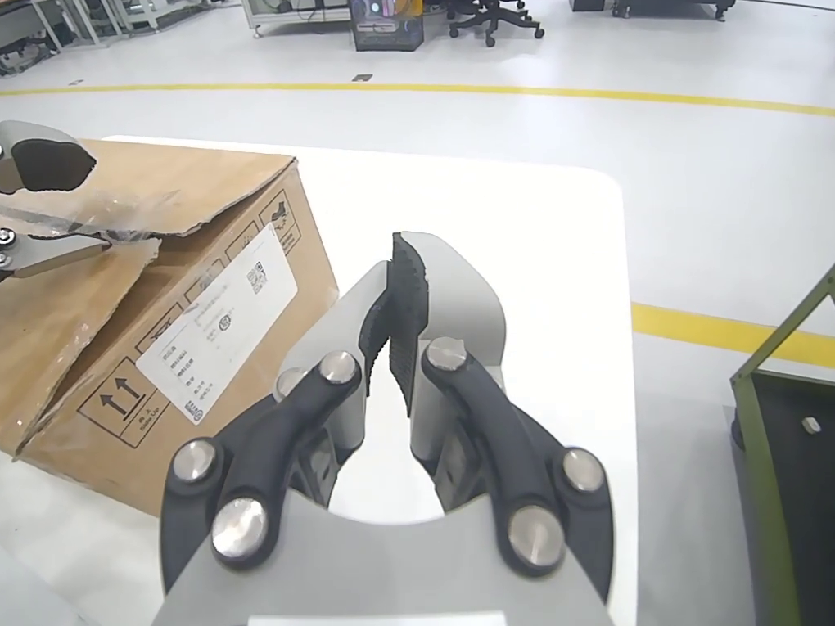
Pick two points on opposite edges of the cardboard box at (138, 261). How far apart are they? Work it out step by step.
Real size ≈ 23.5 cm
Opposite edges: (3, 449), (219, 151)
Apparent size = √((219 - 3)² + (449 - 151)²) = 368 px
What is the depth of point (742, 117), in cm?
167.2
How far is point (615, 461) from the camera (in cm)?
27.3
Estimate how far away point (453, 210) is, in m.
0.49
